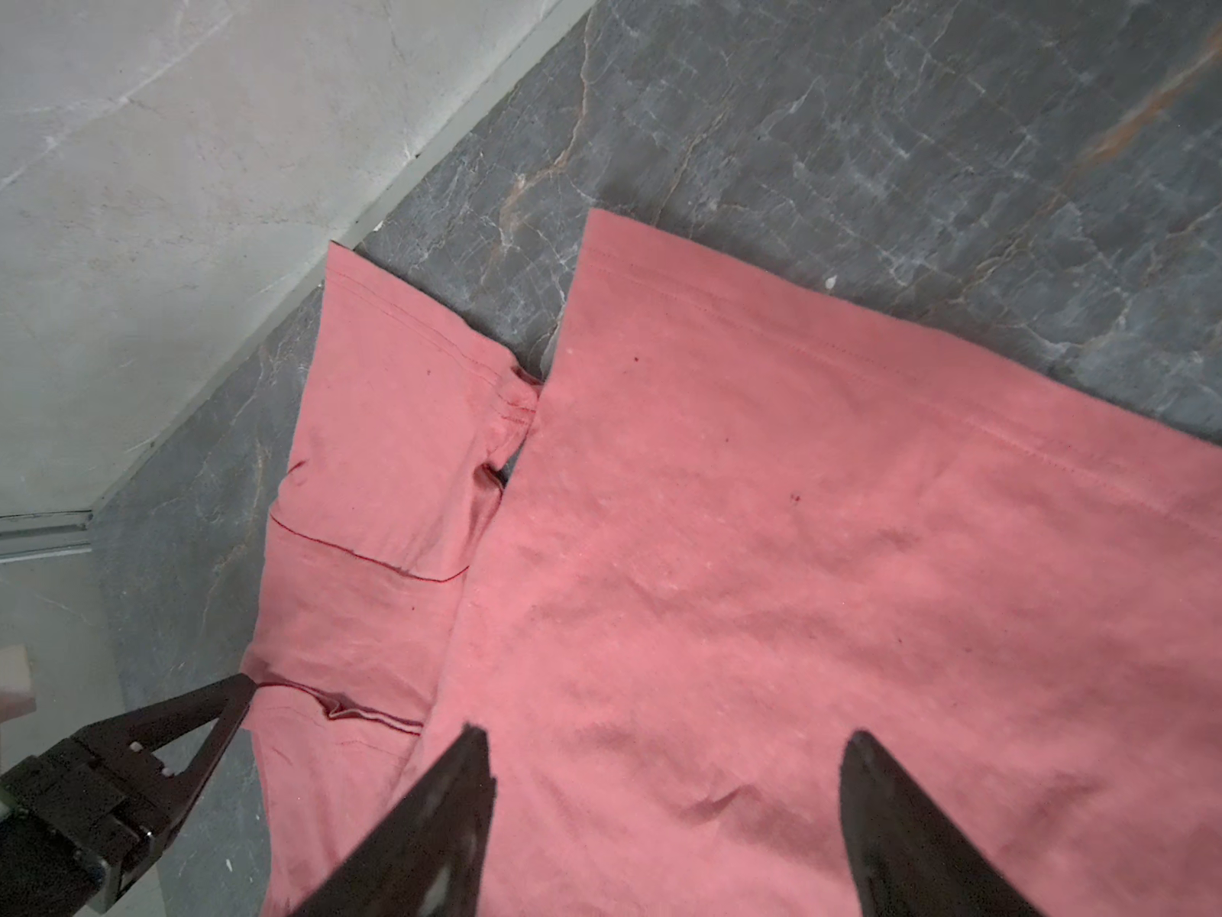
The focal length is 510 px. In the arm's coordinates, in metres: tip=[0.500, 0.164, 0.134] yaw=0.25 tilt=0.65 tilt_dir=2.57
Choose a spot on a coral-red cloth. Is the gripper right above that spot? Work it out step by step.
Coral-red cloth: pixel (824, 526)
Spot straight below the gripper: (802, 595)
Error right in the image ≈ 0.009 m
Error up in the image ≈ 0.026 m
Image right, in the arm's axes = (cos(yaw), sin(yaw)) = (cos(0.25), sin(0.25)) = (0.969, 0.247)
Image up, in the arm's axes = (-sin(yaw), cos(yaw)) = (-0.247, 0.969)
Move = error right × image right + error up × image up = 0.009 × (0.969, 0.247) + 0.026 × (-0.247, 0.969) = (0.002, 0.027) m
Target = tip + move = (0.500, 0.164) + (0.002, 0.027) = (0.502, 0.191) m
Distance to move = √(0.002² + 0.027²) = 0.027 m
Lined up (within 0.02 m)? 0.027 ≥ 0.02, so no
